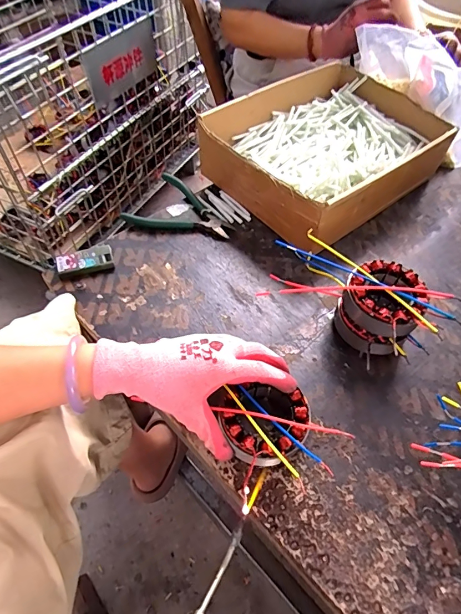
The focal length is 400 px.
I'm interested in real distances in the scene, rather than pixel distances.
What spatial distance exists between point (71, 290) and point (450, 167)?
2.082ft

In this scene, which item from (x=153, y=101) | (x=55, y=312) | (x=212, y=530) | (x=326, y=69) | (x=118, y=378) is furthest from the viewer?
(x=153, y=101)

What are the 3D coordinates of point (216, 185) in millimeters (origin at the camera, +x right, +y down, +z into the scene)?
(-20, -181, 615)

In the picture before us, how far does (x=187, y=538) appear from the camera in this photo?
0.816 m

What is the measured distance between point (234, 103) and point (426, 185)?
0.338 m

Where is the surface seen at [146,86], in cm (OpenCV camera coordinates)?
(-21.4, -56.9, 108.3)

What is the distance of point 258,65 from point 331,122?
426 mm

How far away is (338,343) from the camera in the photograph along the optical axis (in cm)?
46.0

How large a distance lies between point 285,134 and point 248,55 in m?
0.440

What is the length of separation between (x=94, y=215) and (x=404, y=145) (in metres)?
0.823

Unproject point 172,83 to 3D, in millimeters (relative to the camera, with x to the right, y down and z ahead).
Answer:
(-162, -634, 1187)

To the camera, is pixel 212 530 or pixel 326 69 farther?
pixel 212 530

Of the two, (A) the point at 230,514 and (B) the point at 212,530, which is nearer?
(A) the point at 230,514

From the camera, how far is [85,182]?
1056 mm

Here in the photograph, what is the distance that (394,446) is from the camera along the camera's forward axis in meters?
0.386

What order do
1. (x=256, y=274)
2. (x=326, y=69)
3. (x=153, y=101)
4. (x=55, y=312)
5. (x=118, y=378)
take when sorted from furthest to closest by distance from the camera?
1. (x=153, y=101)
2. (x=326, y=69)
3. (x=256, y=274)
4. (x=55, y=312)
5. (x=118, y=378)

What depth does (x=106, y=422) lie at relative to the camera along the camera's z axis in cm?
49.1

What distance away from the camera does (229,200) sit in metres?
0.589

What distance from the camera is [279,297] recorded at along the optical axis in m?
0.494

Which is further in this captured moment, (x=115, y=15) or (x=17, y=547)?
(x=115, y=15)

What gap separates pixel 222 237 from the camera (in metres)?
0.549

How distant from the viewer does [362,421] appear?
1.319 ft

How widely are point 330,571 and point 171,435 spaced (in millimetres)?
431
